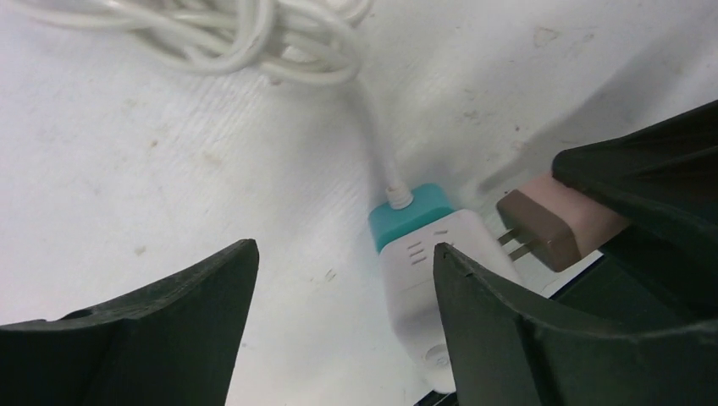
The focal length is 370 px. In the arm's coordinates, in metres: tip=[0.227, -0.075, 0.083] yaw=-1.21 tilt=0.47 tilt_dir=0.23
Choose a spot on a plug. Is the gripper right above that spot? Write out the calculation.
Plug: pixel (557, 222)
Going straight down, the gripper lands at: (341, 184)
Offset right in the picture: about 0.091 m
Offset up in the picture: about 0.007 m (as if seen from straight overhead; perspective puts the point's pixel below the landing spot)
Picture right, in the arm's axes = (cos(yaw), sin(yaw)) = (cos(-1.21), sin(-1.21)) = (0.353, -0.936)
Picture up, in the arm's axes = (-sin(yaw), cos(yaw)) = (0.936, 0.353)
Move = offset right * picture right + offset up * picture up = 0.091 * (0.353, -0.936) + 0.007 * (0.936, 0.353) = (0.039, -0.083) m
Goal = tip + move = (0.227, -0.075) + (0.039, -0.083) = (0.266, -0.158) m
Length of the move = sqrt(0.039^2 + (-0.083)^2) = 0.092 m
Lined up (within 0.02 m)? 0.092 >= 0.02, so no
